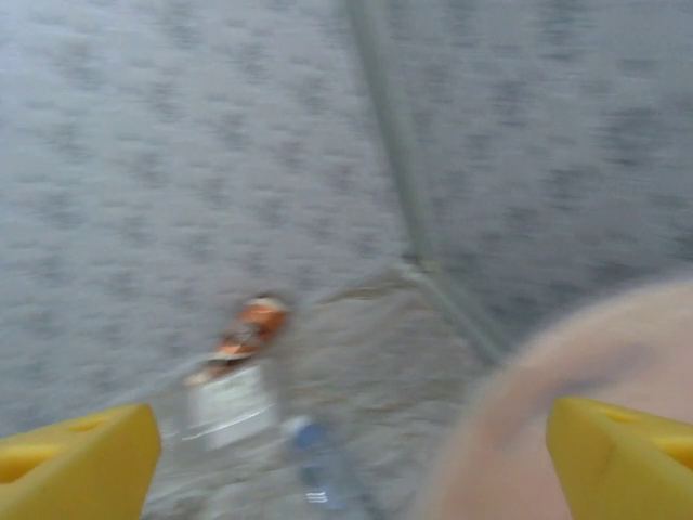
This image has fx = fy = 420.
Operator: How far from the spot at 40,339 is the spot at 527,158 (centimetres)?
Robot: 65.2 centimetres
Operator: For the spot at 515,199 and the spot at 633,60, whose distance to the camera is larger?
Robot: the spot at 515,199
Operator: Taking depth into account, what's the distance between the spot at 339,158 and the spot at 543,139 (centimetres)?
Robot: 32.0 centimetres
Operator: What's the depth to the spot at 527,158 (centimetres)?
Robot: 37.9 centimetres
